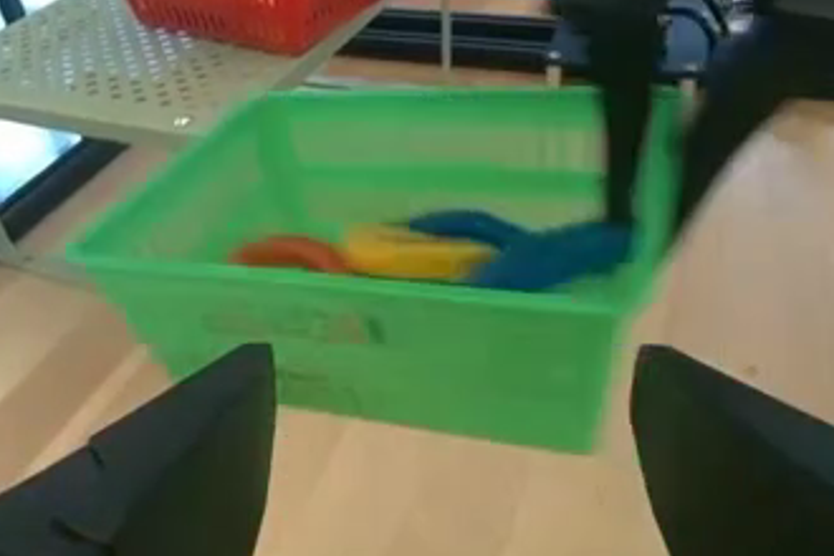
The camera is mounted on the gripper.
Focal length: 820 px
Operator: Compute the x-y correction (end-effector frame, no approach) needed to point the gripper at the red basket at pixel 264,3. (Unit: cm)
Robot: left: 7.1 cm, up: 2.5 cm
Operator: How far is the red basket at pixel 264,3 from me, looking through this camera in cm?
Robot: 43.3 cm
